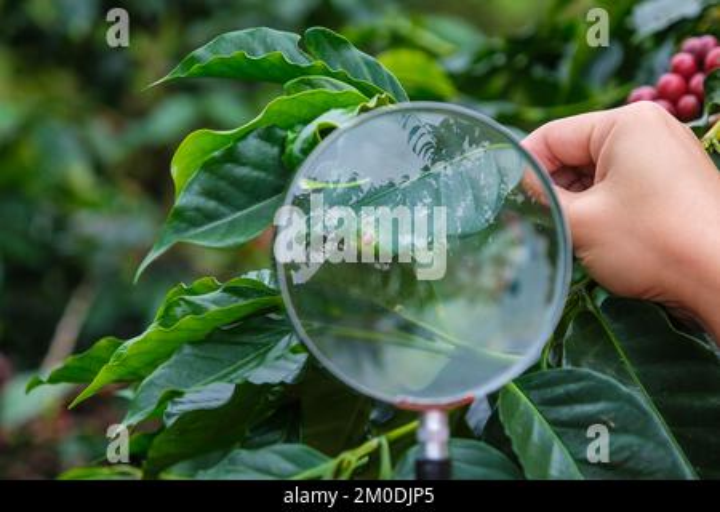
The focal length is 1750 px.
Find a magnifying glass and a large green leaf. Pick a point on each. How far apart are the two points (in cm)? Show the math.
Magnifying glass: at (424, 260), depth ≈ 59.4 cm
Large green leaf: at (288, 60), depth ≈ 67.0 cm
Difference across the image ≈ 9.1 cm
Depth difference = 67.0 - 59.4 = 7.6 cm
Straight-line distance = √(difference across the image² + depth difference²) = √(9.1² + 7.6²) = 11.9 cm
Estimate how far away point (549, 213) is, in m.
0.574
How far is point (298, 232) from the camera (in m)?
0.583
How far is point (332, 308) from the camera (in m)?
0.577
